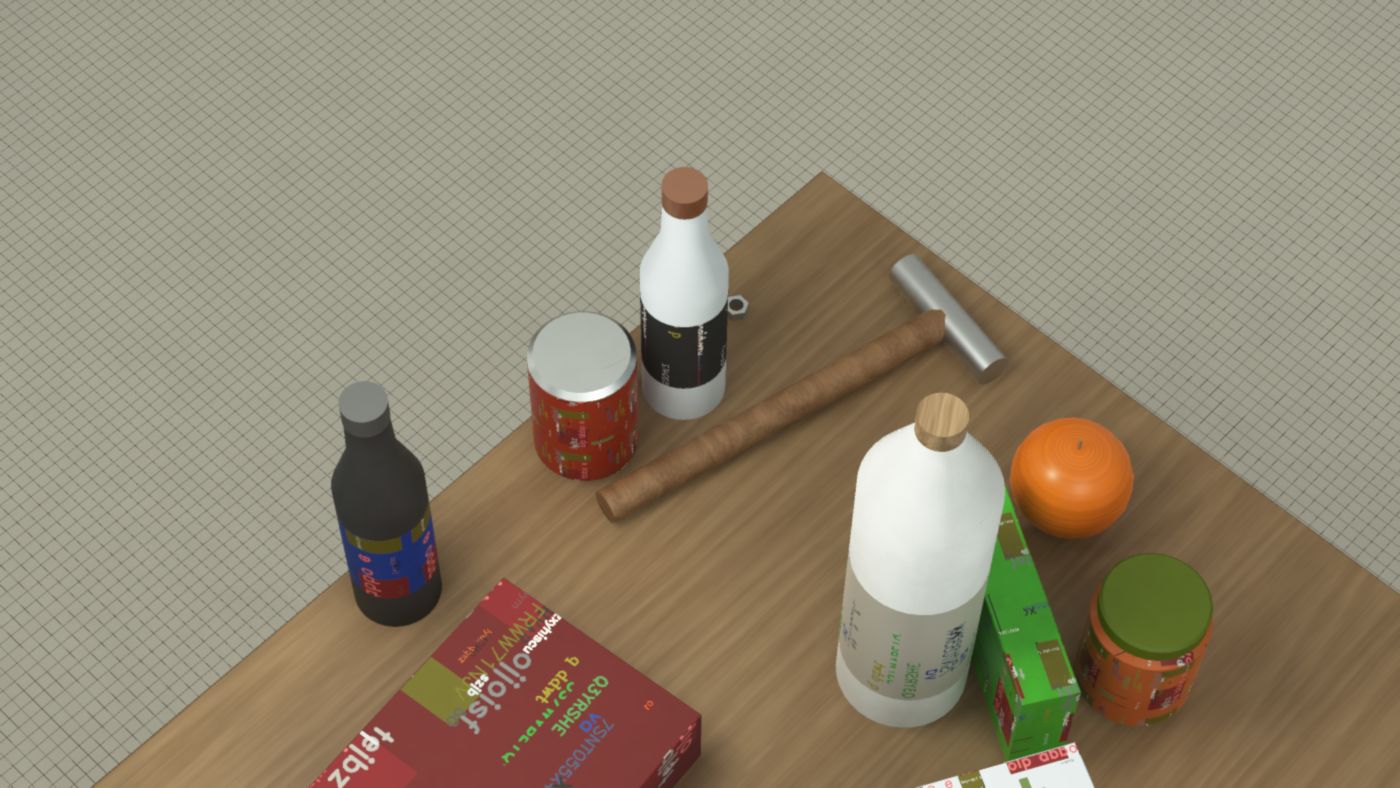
Which of pixel (628,733) and the nut at pixel (740,303) is at the front, depth-wise?

Pixel (628,733)

Taking 10 feet as the threshold, is the bottle at pixel (684,304) beyond it from the camera? Answer yes or no.

No

Estimate, in the real 3D scene, the distance from pixel (628,733) to the bottle at pixel (684,304). Measure in feet.

1 foot

how far apart pixel (87,6) and the nut at pixel (740,303)
Measure in feet.

5 feet

Order pixel (1209,111) and the can at pixel (583,395) by distance to the camera: which is closest?

The can at pixel (583,395)

Is it more than 4.5 feet from the camera to pixel (87,6)? Answer yes or no.

Yes

Find the distance between pixel (866,497) and the camera. Measure in feet.

5 feet

